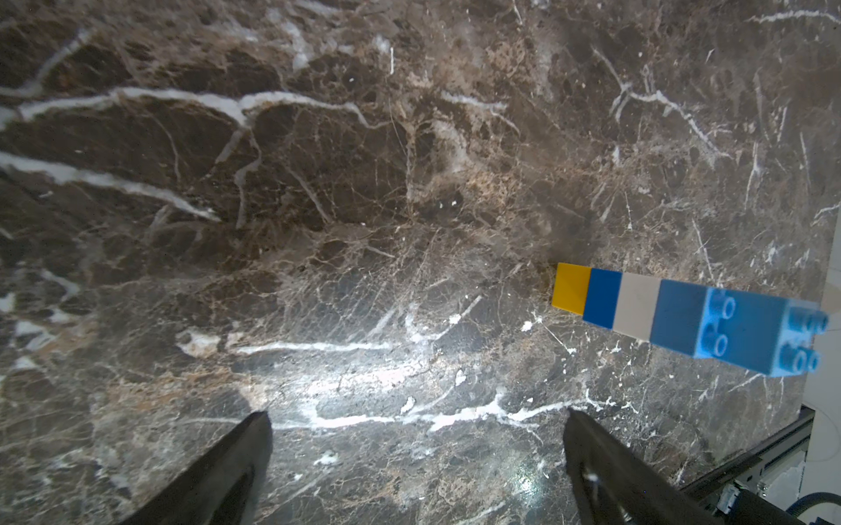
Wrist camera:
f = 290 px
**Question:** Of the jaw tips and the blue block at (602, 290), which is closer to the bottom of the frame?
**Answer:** the jaw tips

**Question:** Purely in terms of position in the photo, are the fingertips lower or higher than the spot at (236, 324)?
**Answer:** lower

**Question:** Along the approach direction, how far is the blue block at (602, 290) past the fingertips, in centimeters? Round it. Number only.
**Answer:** 9

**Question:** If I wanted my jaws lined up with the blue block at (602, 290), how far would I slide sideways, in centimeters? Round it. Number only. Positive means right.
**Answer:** 11

